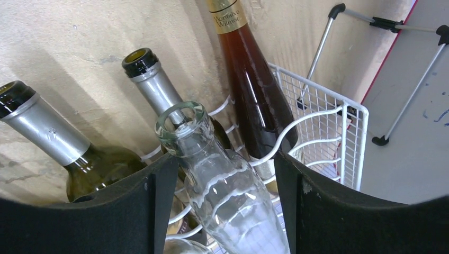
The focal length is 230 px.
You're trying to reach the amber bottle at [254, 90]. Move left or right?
Right.
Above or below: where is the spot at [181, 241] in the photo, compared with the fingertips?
Below.
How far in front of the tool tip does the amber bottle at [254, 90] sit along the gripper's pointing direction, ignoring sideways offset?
~10.3 cm.
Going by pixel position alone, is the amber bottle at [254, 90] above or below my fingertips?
Above.
